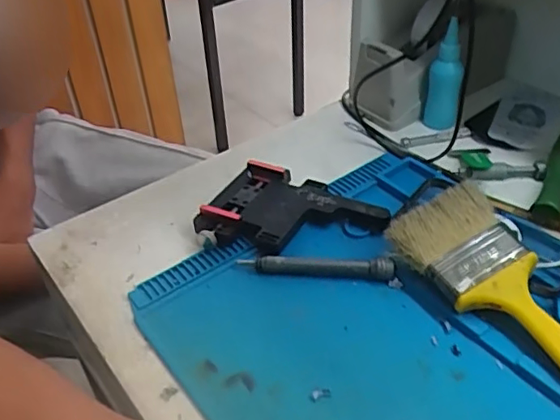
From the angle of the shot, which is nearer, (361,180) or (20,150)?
(361,180)

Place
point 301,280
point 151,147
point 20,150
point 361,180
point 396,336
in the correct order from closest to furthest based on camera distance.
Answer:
point 396,336 → point 301,280 → point 361,180 → point 20,150 → point 151,147

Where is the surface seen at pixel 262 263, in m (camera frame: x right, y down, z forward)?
(-0.014, 0.044, 0.474)

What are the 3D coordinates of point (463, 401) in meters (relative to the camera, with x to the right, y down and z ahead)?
(0.124, 0.129, 0.383)

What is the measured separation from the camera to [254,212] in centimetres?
51.8

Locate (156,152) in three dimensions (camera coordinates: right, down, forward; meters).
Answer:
(-0.210, -0.097, 0.972)

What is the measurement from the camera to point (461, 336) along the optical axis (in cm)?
42.1

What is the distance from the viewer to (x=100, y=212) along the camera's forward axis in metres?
0.567

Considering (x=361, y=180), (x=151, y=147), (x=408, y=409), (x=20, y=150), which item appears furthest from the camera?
(x=151, y=147)

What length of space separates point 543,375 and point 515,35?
1.442 feet

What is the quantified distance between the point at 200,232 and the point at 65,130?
1.889 feet

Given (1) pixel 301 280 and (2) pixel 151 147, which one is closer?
(1) pixel 301 280

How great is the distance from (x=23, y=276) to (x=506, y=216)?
1.788 feet

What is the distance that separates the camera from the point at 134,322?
17.90 inches

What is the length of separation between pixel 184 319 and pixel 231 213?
108 mm

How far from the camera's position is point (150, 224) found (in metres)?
0.544

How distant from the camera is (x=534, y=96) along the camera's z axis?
67.0 cm

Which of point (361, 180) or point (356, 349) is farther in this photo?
point (361, 180)

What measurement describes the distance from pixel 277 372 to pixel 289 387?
0.015m

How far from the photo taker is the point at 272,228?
0.500 metres

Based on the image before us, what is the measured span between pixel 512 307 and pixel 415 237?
3.44 inches

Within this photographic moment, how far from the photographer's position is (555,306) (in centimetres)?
43.3

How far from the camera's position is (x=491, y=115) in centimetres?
63.9
